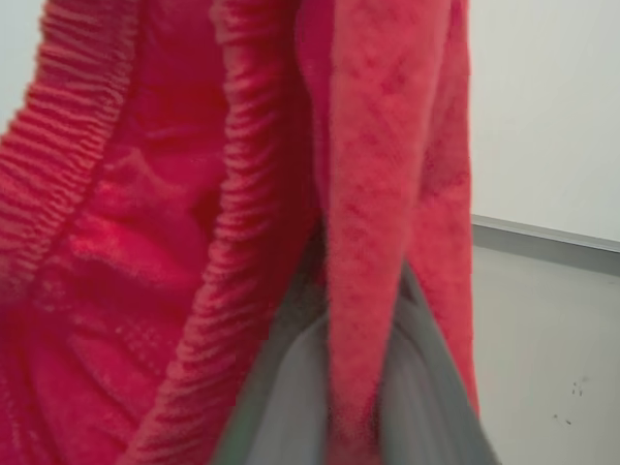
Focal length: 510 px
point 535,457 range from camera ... 58.6 cm.
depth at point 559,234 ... 80.4 cm.
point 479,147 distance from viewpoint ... 78.1 cm.
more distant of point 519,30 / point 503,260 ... Point 503,260.
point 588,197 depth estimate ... 75.1 cm.
